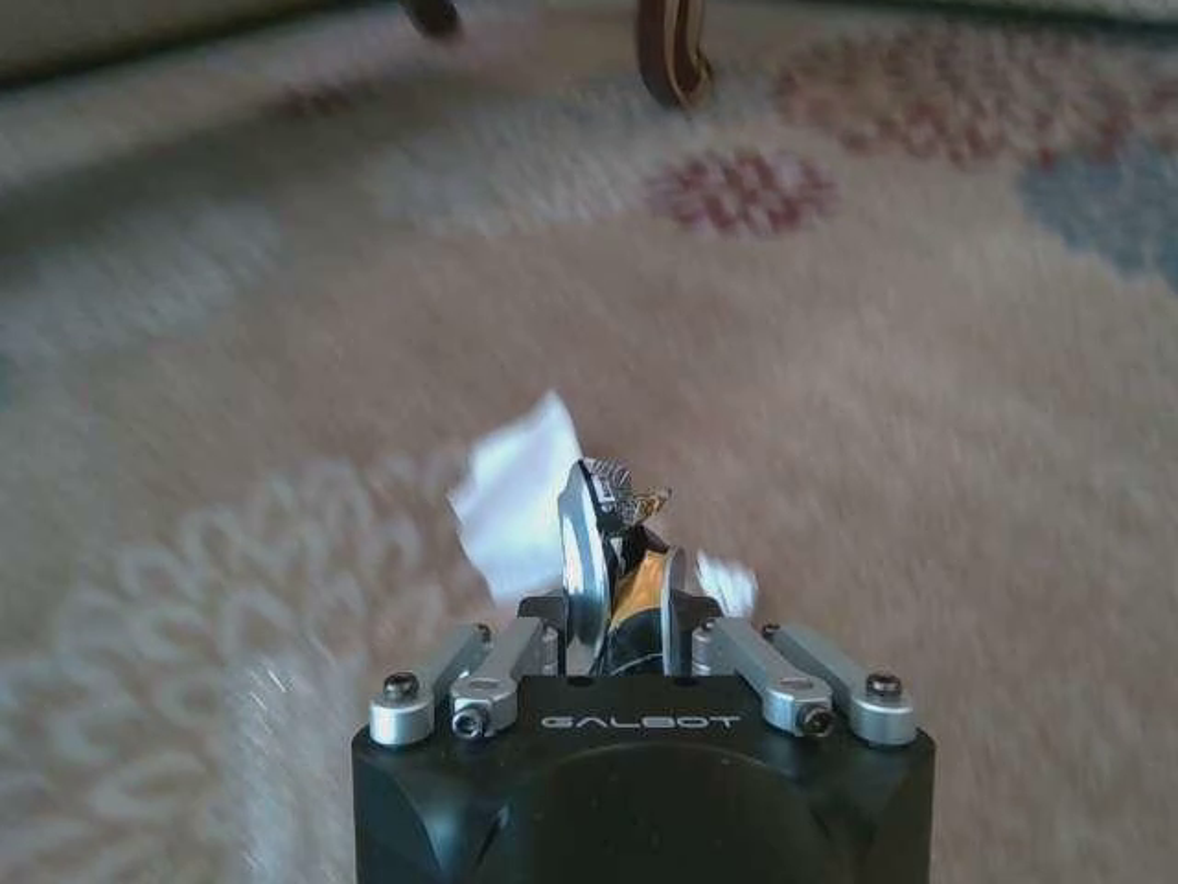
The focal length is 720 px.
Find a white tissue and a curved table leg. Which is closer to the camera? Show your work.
White tissue: pixel (505, 501), depth ≈ 42.4 cm
Curved table leg: pixel (676, 72), depth ≈ 93.5 cm
Depths: 42.4 < 93.5
Closer to the camera: white tissue
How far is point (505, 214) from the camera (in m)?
0.792
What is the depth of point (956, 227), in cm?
67.5
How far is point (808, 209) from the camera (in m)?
0.730
